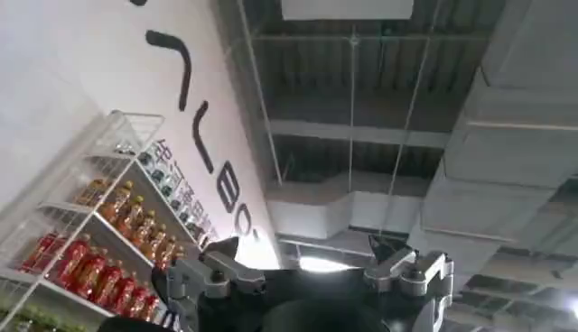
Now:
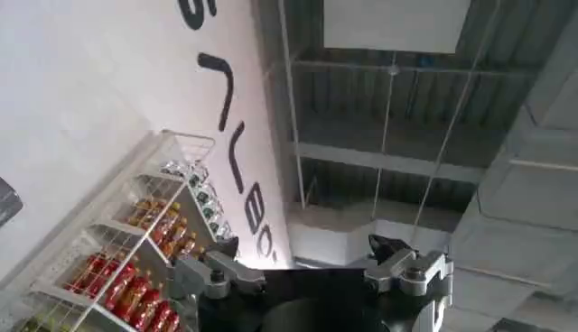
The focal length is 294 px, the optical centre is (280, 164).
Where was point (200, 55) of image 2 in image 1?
[149, 33]
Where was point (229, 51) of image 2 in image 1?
[183, 29]
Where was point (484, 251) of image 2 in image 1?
[453, 212]
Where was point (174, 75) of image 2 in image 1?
[120, 54]
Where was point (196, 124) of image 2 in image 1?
[151, 104]
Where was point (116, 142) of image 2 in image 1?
[60, 125]
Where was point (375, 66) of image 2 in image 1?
[336, 37]
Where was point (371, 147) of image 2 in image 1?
[343, 120]
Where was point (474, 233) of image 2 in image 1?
[443, 195]
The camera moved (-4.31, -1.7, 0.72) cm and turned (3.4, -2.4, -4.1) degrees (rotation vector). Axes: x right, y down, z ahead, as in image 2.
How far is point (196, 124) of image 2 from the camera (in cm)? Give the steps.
Match in image 1: (151, 104)
Lens distortion: small
Without the rotation = (151, 104) rotated by (-3.4, 2.4, 4.1) degrees = (171, 114)
Parallax in x = 171 - 196 = -25 px
Pixels from centre = 171 - 280 = -109 px
Depth = (focal length * move right - pixels from centre * move ahead) / parallax = (294 * (-4.31) - (-109) * 0.72) / (-25) = (-1267.14 - (-78.48)) / (-25) = -1188.66 / (-25) = 47.5 cm
